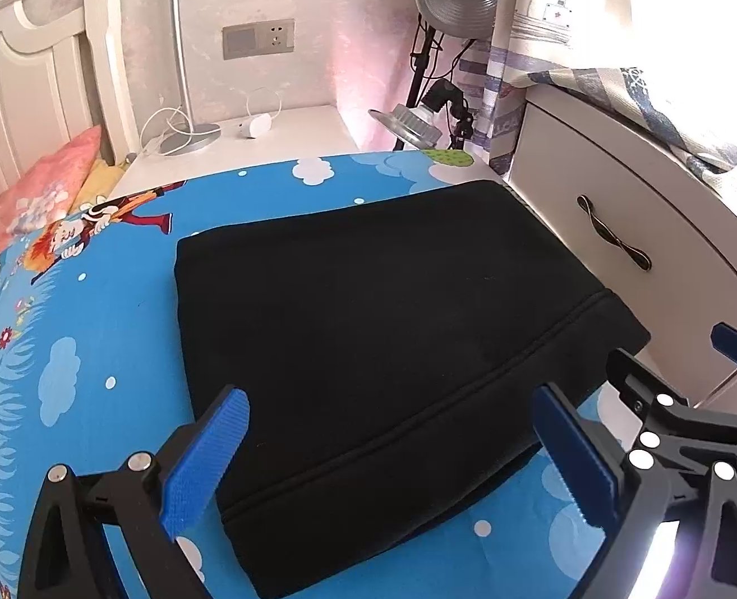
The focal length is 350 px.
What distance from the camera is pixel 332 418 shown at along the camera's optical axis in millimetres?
183

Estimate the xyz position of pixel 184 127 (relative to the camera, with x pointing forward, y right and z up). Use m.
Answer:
(0.672, -0.448, 0.405)

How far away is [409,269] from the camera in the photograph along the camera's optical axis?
0.253 metres

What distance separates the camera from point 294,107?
0.780m

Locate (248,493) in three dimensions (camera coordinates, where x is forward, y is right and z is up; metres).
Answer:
(0.156, -0.065, -0.102)

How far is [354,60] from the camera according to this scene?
721mm

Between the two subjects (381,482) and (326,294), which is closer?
(381,482)

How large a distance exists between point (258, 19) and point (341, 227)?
2.307 feet

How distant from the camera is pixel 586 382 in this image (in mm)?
179

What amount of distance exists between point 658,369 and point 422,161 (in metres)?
0.437

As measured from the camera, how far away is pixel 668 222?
231mm

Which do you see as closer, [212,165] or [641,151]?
[641,151]

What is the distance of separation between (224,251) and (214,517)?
0.207 metres

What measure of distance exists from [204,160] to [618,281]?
704 mm

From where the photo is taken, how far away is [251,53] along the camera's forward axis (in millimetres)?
642

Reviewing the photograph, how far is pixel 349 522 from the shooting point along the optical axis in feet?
0.479

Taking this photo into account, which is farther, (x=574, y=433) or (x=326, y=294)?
(x=326, y=294)

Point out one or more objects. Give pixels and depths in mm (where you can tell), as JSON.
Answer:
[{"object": "pants", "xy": [393, 349], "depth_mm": 210}, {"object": "bed sheet", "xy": [84, 349]}]
